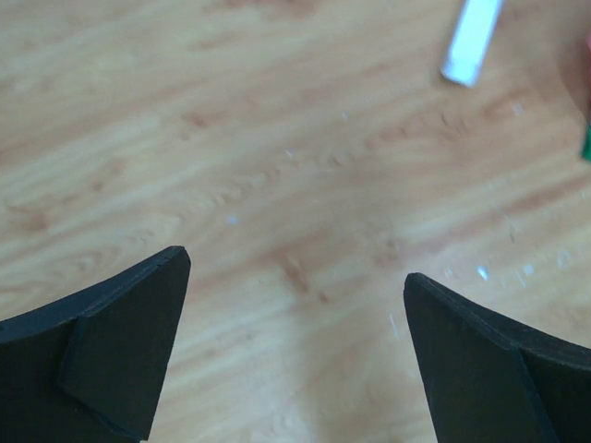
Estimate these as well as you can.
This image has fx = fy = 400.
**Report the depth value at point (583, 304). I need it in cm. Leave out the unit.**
35.3

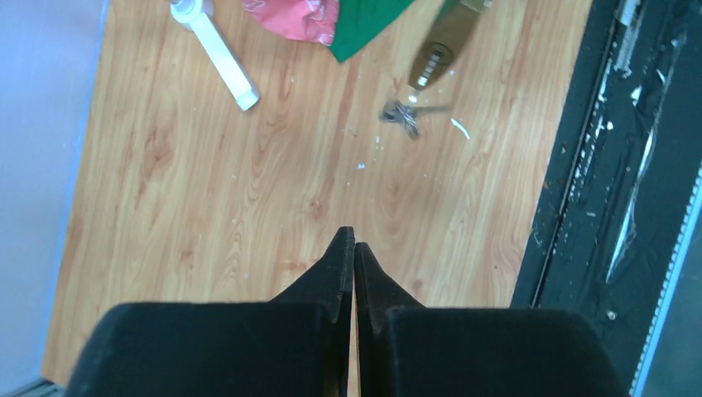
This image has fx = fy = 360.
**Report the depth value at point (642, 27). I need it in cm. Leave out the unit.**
40.1

